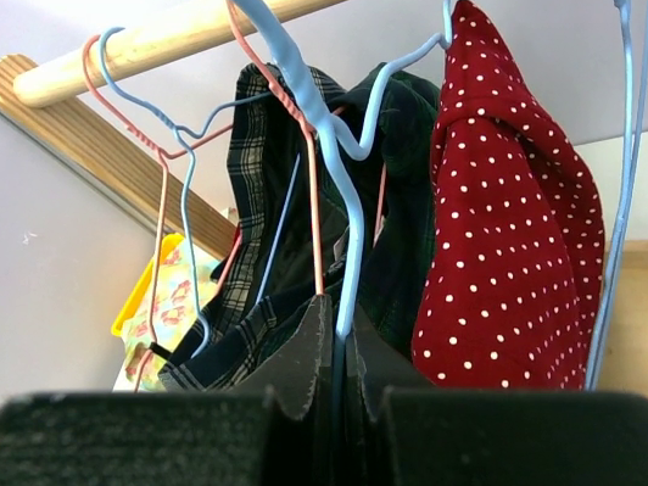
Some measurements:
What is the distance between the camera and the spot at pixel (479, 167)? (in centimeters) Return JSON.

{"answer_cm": 23.5}

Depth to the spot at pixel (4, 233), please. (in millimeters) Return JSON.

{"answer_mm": 888}

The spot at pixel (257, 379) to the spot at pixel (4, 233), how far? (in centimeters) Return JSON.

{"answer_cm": 98.7}

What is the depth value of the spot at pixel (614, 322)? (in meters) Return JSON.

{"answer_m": 0.597}

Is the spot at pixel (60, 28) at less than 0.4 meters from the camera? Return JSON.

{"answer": false}

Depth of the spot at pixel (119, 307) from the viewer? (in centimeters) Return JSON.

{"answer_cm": 108.1}

